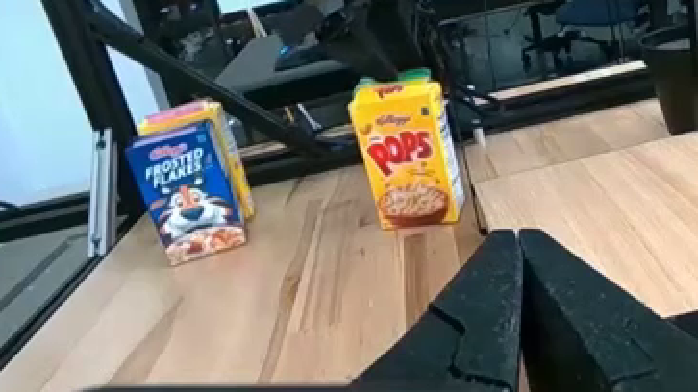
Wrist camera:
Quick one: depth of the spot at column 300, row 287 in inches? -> around 21.0 inches
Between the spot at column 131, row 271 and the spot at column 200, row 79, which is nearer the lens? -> the spot at column 131, row 271
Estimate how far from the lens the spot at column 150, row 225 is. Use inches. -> around 30.0 inches
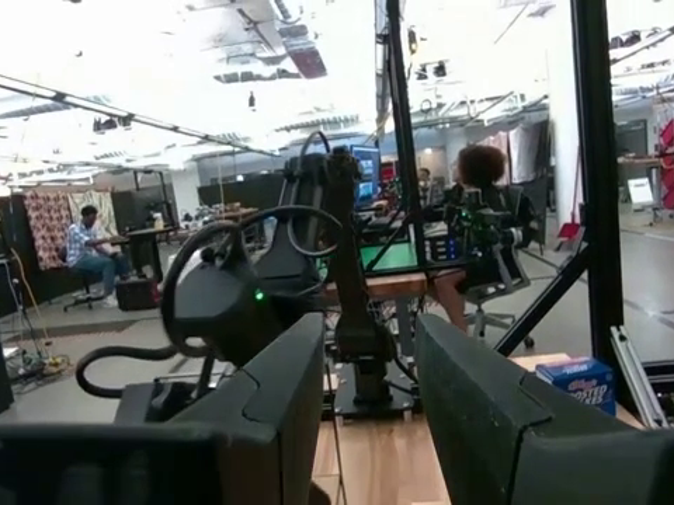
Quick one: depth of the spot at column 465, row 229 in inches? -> around 74.7 inches
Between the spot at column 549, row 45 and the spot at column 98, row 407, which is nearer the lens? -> the spot at column 98, row 407
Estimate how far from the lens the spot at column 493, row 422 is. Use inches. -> around 2.6 inches
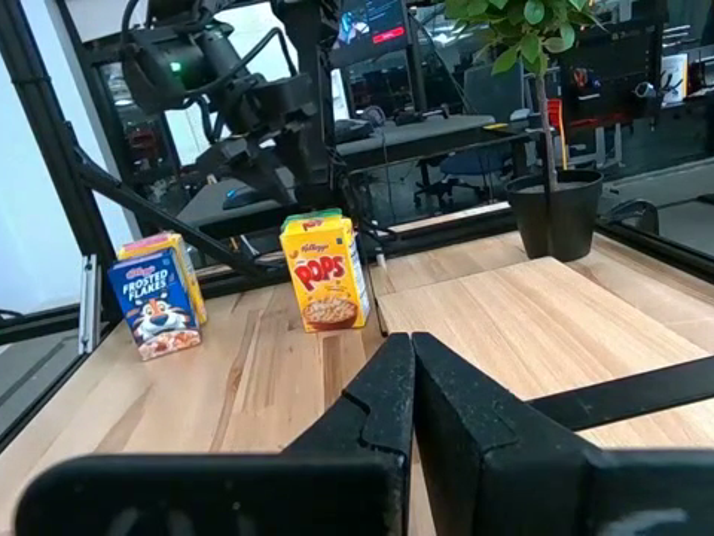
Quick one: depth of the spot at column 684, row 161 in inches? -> around 178.7 inches
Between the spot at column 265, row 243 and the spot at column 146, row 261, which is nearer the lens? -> the spot at column 146, row 261
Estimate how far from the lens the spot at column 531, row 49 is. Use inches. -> around 19.9 inches
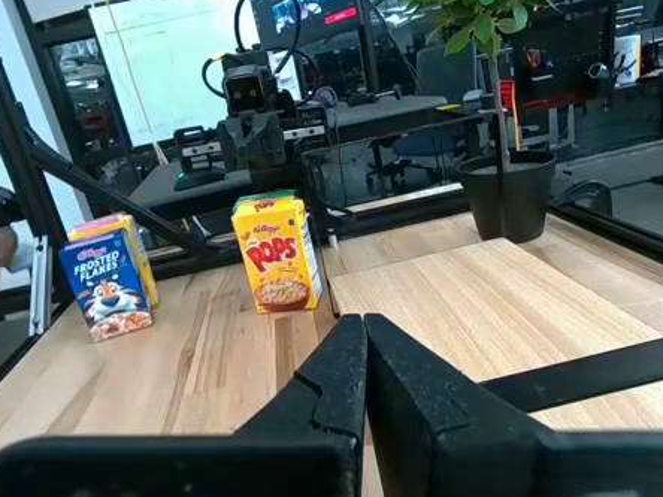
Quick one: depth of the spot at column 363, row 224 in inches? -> around 31.0 inches
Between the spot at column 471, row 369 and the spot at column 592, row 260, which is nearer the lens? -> the spot at column 471, row 369
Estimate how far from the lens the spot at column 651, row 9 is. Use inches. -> around 119.7 inches
